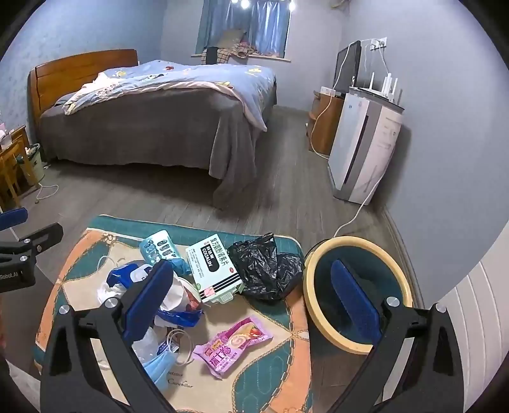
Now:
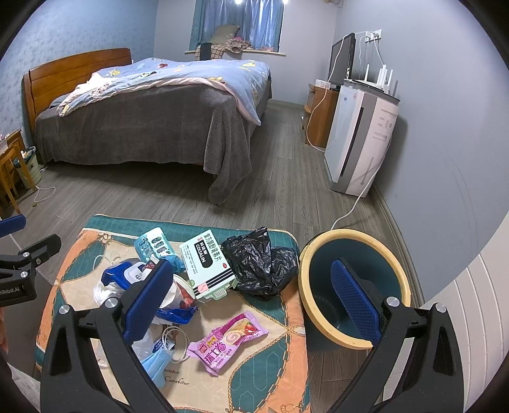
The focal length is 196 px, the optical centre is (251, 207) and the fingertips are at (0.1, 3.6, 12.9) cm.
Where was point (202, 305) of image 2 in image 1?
[208, 309]
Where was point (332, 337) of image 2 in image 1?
[335, 341]
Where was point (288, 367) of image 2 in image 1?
[292, 371]
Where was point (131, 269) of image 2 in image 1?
[138, 271]
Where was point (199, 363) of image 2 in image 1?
[204, 366]
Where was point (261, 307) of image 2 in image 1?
[267, 312]
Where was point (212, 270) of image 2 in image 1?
[218, 275]
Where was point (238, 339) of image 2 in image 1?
[243, 343]
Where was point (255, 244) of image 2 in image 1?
[262, 249]
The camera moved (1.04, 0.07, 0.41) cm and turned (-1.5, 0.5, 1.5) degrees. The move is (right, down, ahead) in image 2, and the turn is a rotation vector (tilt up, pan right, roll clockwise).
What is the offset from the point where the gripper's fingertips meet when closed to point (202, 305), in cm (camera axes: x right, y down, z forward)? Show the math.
Match in image 1: (208, 309)
Lens distortion: too large to triangulate
Depth ≈ 28.8 cm
Right of the camera ≈ -8.1 cm
Down from the camera ≈ 16.2 cm
From the fingertips = (right, down, depth) - fingertips = (-8.1, 16.2, 28.8) - (0.1, 3.6, 12.9) = (-8.2, 12.6, 15.9) cm
Between the fingers? no
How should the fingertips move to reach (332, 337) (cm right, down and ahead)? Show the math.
Match in image 1: (335, 341)
Lens distortion: too large to triangulate
Depth ≈ 22.5 cm
Right of the camera ≈ 11.9 cm
Down from the camera ≈ 19.3 cm
From the fingertips = (right, down, depth) - fingertips = (11.9, 19.3, 22.5) - (0.1, 3.6, 12.9) = (11.8, 15.7, 9.6) cm
Between the fingers? no
